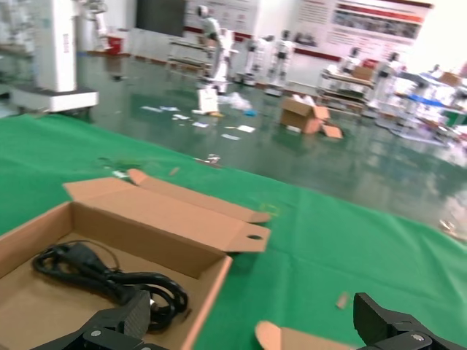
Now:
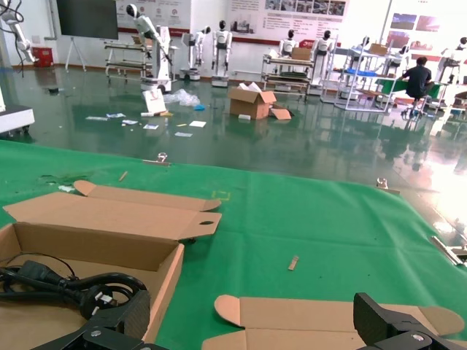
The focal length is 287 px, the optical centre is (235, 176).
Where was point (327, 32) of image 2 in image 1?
[395, 54]
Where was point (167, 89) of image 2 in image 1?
[221, 90]
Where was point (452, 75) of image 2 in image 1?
out of view
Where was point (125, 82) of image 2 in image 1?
[182, 78]
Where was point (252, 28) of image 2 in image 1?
[315, 41]
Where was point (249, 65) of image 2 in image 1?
[305, 77]
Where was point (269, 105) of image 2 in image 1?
[320, 121]
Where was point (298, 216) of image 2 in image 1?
[349, 247]
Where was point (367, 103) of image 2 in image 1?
[426, 134]
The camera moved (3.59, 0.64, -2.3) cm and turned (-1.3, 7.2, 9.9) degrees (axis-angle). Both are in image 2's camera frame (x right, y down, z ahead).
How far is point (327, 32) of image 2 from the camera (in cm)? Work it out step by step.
In image 1: (395, 54)
Lens distortion: small
With the camera's turn undone = (395, 54) rotated by (1.3, -7.2, -9.9) degrees = (330, 31)
Shift in x = 330 - 327 = 3 px, too small to triangulate
Estimated depth ≈ 512.3 cm
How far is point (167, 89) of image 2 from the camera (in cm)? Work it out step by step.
In image 1: (221, 90)
Lens distortion: small
With the camera's turn undone = (221, 90) rotated by (1.3, -7.2, -9.9) degrees = (169, 88)
Shift in x = 169 - 167 = 2 px, too small to triangulate
Estimated depth ≈ 519.0 cm
